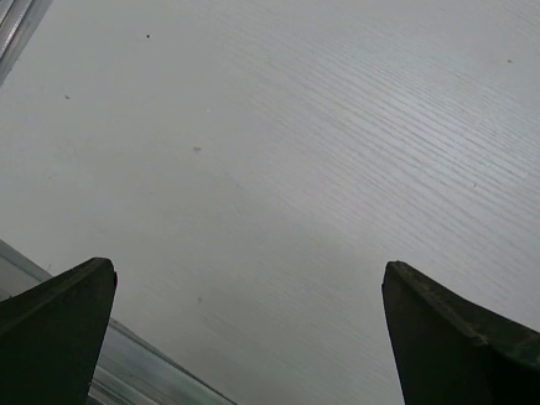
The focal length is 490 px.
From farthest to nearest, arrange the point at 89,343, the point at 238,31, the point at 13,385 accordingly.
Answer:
1. the point at 238,31
2. the point at 89,343
3. the point at 13,385

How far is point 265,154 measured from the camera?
338mm

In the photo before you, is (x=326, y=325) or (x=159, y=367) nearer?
(x=326, y=325)

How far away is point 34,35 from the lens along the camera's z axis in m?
0.364

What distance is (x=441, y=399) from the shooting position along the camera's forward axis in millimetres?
99

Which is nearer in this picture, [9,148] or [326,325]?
[326,325]

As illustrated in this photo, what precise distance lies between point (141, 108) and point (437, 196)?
8.46 inches

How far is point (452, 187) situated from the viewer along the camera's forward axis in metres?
0.324

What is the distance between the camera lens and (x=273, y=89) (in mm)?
341

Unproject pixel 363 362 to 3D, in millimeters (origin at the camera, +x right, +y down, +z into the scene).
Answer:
(63, 107, 323)

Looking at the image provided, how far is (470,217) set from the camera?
0.322 m

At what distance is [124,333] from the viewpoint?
352 mm

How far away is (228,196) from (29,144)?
156 millimetres

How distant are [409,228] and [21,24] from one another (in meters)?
0.343

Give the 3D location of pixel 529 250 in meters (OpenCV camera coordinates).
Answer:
(0.169, 0.031, 0.316)

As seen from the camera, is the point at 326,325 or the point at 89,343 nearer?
the point at 89,343

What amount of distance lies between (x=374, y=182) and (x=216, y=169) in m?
0.109

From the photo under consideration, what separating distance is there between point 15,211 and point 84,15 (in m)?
0.154

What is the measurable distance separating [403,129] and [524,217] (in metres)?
0.097

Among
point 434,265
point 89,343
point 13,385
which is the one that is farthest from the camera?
point 434,265

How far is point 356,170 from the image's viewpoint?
331 mm

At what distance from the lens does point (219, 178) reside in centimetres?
34.1

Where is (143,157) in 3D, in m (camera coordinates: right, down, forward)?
(-0.091, -0.032, 0.348)
